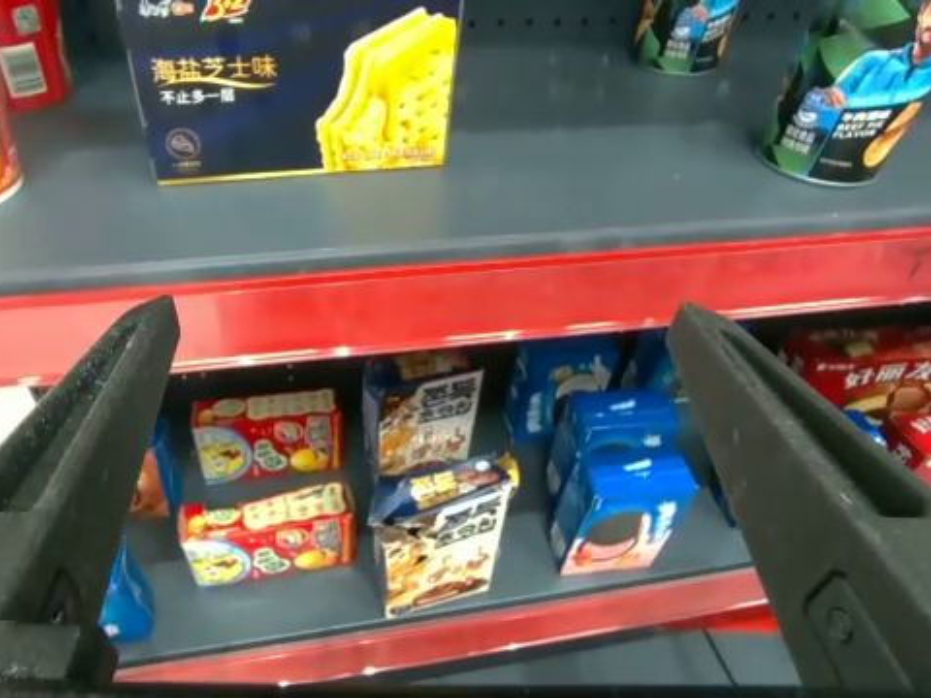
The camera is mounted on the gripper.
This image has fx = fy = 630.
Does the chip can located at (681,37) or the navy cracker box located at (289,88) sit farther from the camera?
chip can

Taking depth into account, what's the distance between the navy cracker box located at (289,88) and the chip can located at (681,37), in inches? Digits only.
12.6

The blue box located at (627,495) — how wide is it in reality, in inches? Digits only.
4.6

